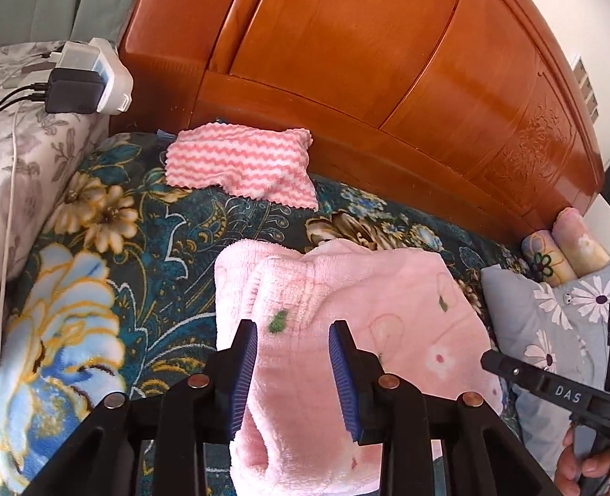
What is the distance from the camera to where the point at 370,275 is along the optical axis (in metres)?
0.226

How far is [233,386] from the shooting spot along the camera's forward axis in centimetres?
7.5

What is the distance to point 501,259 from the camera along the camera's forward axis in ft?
2.241

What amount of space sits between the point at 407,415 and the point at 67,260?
267mm

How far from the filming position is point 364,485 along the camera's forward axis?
0.122 metres

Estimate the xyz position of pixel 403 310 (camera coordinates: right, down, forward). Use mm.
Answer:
(87, 54, 237)

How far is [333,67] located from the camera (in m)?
0.349

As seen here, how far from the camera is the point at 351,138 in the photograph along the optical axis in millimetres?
455

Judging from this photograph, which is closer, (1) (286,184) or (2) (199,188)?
(2) (199,188)

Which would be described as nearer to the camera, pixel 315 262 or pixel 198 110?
pixel 315 262

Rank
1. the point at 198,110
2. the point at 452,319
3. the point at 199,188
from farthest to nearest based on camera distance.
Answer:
the point at 198,110 > the point at 199,188 > the point at 452,319

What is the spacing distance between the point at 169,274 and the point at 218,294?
5.5 centimetres

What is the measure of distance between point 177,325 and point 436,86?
1.626 ft

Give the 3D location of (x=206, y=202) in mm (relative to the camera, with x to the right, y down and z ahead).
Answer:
(-111, -52, 306)

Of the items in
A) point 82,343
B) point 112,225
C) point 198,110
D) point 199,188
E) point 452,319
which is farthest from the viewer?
point 198,110

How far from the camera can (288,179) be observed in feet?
1.243

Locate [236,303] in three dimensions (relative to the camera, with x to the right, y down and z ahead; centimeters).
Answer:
(-5.0, 4.0, 20.1)

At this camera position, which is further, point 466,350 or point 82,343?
point 466,350

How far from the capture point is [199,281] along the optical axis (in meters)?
0.245

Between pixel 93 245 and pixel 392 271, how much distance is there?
27.7cm

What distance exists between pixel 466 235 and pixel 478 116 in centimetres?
30.8

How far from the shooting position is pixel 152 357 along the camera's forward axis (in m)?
0.183

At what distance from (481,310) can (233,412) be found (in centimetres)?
53.3
